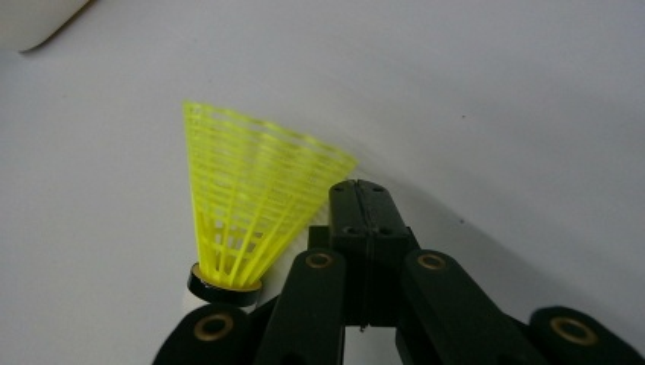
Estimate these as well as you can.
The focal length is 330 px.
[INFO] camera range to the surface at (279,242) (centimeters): 11.0
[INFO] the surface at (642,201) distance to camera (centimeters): 10.4
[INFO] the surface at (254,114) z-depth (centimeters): 16.9
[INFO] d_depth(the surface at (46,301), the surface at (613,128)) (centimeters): 5.1
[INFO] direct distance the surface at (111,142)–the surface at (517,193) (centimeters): 21.2
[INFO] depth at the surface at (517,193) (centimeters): 11.6
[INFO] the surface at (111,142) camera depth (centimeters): 19.6
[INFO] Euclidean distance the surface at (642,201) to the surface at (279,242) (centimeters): 11.7
